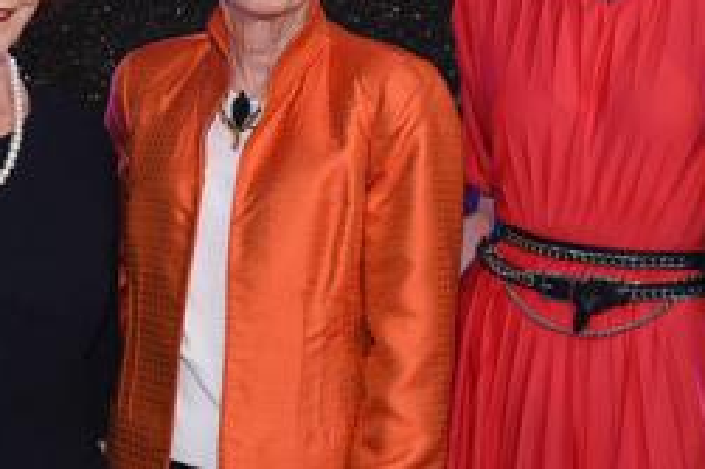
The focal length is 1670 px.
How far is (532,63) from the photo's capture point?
81.2 inches

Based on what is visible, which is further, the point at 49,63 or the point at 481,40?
the point at 49,63

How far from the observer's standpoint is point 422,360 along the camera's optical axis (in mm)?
1833

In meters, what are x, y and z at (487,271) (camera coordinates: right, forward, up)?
(0.17, 2.13, -0.05)

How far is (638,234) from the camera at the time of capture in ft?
6.57

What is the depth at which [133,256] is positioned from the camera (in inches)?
75.6

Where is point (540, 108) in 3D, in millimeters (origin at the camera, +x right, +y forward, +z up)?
(232, 2041, 156)

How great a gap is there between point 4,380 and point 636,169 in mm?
779

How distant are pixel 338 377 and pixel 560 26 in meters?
0.53

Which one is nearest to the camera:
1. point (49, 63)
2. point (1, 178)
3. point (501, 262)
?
point (1, 178)

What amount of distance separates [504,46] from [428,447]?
0.56 meters

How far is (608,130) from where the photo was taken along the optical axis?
6.58 ft

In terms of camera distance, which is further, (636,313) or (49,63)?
(49,63)

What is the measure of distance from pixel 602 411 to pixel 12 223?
0.73m

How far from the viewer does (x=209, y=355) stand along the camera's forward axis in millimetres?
1843

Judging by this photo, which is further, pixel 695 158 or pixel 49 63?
pixel 49 63

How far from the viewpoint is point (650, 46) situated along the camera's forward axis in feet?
6.55

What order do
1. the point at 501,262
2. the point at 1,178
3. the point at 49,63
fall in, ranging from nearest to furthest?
the point at 1,178, the point at 501,262, the point at 49,63

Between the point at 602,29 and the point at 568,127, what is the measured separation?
128mm

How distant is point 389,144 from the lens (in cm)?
184

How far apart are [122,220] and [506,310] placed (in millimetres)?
491

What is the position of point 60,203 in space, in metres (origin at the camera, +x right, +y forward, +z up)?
(-0.31, 1.77, 0.03)

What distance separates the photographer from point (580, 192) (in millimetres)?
2009
